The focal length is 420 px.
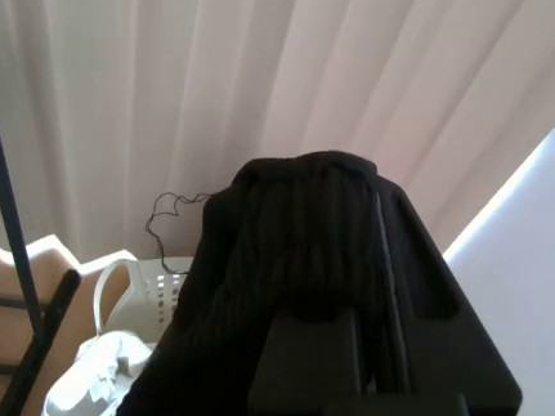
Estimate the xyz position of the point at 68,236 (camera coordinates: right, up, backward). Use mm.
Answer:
(-535, -73, -1155)

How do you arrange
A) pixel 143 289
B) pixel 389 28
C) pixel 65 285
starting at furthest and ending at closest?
pixel 65 285 → pixel 143 289 → pixel 389 28

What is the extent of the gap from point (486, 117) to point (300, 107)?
0.40m

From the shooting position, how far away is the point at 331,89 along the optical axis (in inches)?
32.82

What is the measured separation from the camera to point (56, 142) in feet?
3.11

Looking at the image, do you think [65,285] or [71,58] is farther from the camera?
[65,285]

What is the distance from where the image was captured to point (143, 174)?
1.04 metres

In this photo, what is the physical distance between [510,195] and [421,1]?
53.5cm

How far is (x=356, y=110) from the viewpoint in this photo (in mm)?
864

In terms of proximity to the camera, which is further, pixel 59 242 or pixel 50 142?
pixel 59 242

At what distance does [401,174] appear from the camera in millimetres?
981

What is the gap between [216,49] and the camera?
80.3 cm

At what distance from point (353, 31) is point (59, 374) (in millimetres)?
1009

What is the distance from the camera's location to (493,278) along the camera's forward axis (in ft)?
3.21

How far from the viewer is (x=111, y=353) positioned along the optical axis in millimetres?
767

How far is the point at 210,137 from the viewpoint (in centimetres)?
95.1

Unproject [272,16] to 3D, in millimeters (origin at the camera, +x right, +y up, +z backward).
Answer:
(-7, 339, -747)

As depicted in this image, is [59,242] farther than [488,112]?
Yes

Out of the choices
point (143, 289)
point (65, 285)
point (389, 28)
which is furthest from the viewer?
point (65, 285)

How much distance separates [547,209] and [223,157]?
734mm

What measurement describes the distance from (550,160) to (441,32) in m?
0.41

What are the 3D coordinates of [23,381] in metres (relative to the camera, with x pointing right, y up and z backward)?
(-0.560, -0.388, -1.000)

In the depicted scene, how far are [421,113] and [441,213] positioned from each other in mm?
328
